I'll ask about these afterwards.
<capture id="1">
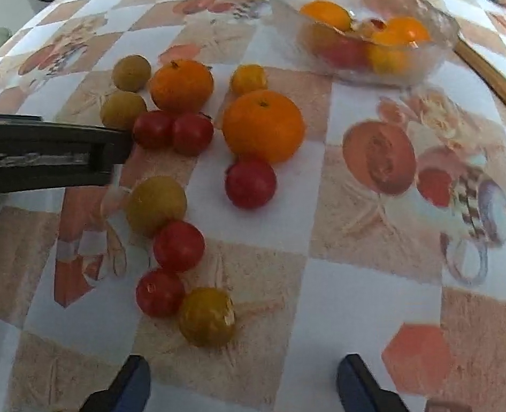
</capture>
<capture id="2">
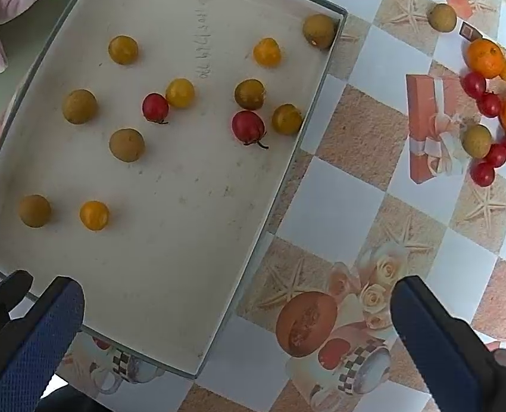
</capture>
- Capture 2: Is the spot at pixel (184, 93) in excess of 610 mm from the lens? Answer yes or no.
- No
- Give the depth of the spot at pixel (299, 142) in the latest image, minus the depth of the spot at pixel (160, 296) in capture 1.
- 125 mm
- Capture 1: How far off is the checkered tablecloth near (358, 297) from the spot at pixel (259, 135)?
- Roughly 81 mm
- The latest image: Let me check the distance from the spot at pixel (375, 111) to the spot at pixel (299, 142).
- Roughly 82 mm
